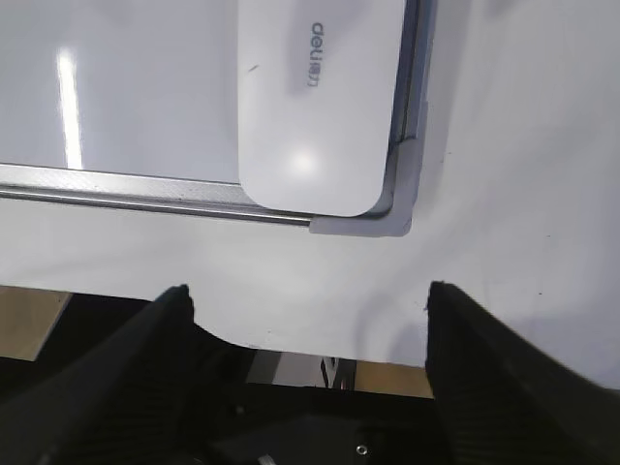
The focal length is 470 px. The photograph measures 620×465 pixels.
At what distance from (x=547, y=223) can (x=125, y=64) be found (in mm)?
219

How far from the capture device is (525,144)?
0.221m

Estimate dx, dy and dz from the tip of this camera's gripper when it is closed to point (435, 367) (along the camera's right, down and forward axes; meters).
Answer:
(0.030, 0.011, -0.007)

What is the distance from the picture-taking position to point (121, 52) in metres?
0.232

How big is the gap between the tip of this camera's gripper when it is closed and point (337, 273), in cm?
13.4

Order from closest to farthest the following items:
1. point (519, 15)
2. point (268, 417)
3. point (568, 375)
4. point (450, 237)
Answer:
1. point (568, 375)
2. point (519, 15)
3. point (450, 237)
4. point (268, 417)

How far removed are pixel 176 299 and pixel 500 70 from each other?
17.5 cm

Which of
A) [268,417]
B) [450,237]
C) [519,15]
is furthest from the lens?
[268,417]

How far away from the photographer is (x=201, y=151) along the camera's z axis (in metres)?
0.240

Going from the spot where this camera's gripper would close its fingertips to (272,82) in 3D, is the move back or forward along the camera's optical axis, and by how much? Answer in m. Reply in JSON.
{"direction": "forward", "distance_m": 0.062}

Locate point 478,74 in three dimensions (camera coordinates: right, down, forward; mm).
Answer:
(74, -63, 214)

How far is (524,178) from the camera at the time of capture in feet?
0.739

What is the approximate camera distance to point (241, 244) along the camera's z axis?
0.839 ft

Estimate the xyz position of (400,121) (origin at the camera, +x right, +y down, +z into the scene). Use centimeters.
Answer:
(3.9, -4.1, 20.9)

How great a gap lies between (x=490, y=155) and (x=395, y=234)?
5.8cm

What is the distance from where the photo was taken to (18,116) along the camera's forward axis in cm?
25.0

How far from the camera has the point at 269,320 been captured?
10.56 inches

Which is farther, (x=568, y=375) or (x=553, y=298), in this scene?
(x=553, y=298)

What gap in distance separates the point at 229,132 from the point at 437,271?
12.7 centimetres

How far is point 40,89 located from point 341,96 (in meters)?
0.163

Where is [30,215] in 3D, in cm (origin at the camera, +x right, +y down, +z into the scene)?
(-15.7, 0.0, 26.8)

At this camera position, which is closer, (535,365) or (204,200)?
(535,365)

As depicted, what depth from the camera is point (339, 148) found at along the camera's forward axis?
190mm

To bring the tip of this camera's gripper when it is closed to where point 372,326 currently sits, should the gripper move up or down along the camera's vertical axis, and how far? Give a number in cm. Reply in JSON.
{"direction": "down", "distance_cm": 3.6}

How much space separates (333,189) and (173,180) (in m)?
0.094

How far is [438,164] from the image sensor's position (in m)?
0.229

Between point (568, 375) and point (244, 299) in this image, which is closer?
point (568, 375)
